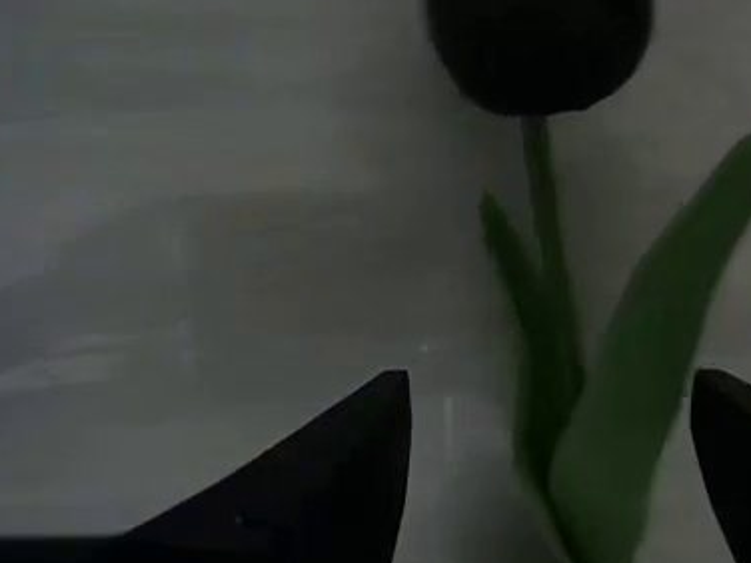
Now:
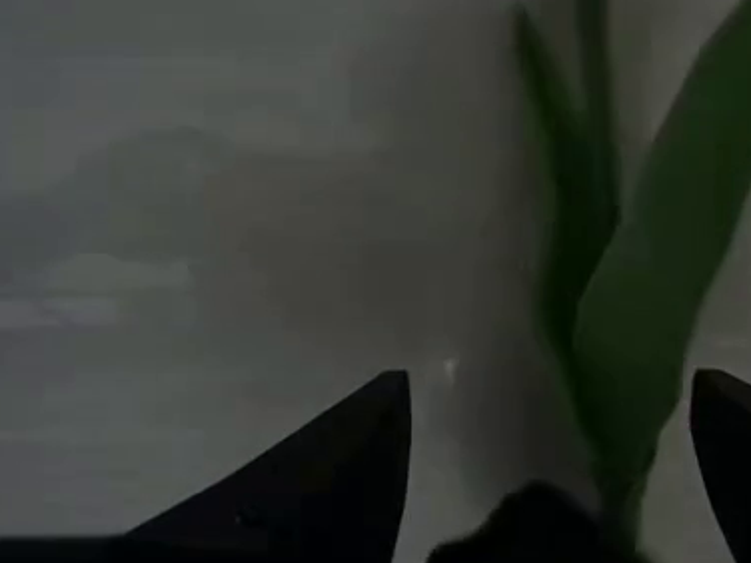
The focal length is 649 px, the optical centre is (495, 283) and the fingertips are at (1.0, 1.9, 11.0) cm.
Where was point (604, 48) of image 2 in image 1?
[559, 220]
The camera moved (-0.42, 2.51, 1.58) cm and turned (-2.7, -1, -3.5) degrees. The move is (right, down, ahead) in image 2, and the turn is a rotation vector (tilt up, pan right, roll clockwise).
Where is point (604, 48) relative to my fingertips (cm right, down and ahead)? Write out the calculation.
In image 1: (559, 220)
Lens distortion: small
Without the rotation = (559, 220) rotated by (2.7, 1, 3.5) degrees = (576, 193)
Parallax in y = 193 − 48 = 145 px
Pixels from centre = 193 − 283 = -90 px
Depth = (focal length × move down − pixels from centre × move ahead) ÷ parallax = (649 × 2.51 − (-90) × 1.58) ÷ 145 = (1628.99 − (-142.2)) ÷ 145 = 1771.19 ÷ 145 = 12.2 cm
Right of the camera = (x − centre x) × depth ÷ focal length = (604 − 495) × 12.2 ÷ 649 = 2.0 cm
Down from the camera = (y − centre y) × depth ÷ focal length = (48 − 283) × 12.2 ÷ 649 = -4.4 cm
Offset = (right, down, depth) − fingertips = (2.0, -4.4, 12.2) − (1.0, 1.9, 11.0) = (1.0, -6.3, 1.2) cm
Between the fingers? no
